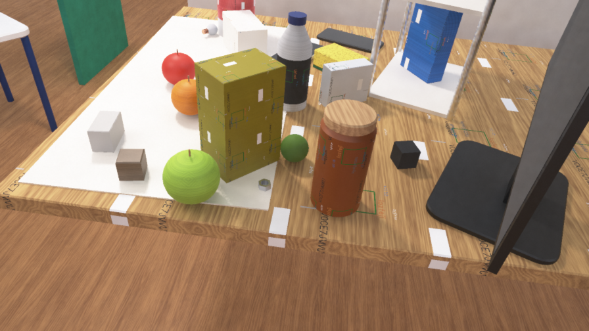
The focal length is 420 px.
- greater camera distance (the block @ (405, 154), the box @ (345, 81)): box
- the ball @ (294, 148) depth from viewpoint (cm): 60.9
- how much farther the point at (33, 114) is than the point at (4, 263) (cm): 64.6
- range the ball @ (294, 148) to the point at (324, 38) (cm): 51.3
- the point at (551, 81) or the point at (324, 38) in front: point at (551, 81)
- the point at (189, 325) depth (cm): 117.7
- the point at (455, 101) z-depth (cm): 74.8
